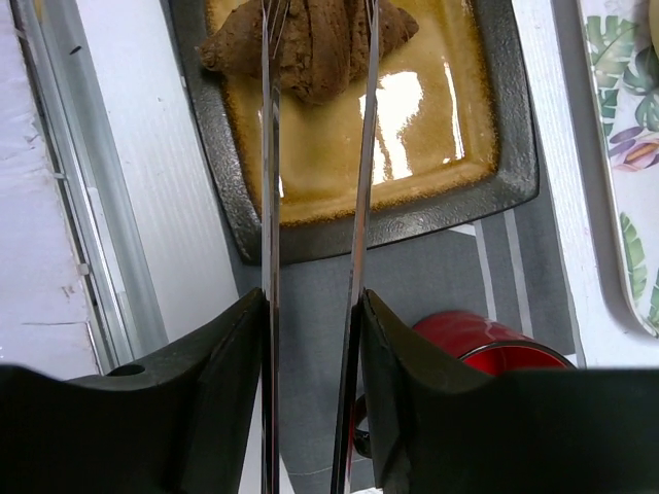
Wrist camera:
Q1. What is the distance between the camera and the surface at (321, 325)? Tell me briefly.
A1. Roughly 0.268 metres from the viewpoint.

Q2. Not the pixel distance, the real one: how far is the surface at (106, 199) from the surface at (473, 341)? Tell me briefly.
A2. Roughly 0.244 metres in a straight line.

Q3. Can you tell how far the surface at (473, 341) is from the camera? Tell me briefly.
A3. Somewhere near 0.201 metres.

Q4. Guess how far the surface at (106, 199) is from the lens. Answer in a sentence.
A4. It's about 0.267 metres away.

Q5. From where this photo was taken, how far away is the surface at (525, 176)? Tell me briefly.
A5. Somewhere near 0.246 metres.

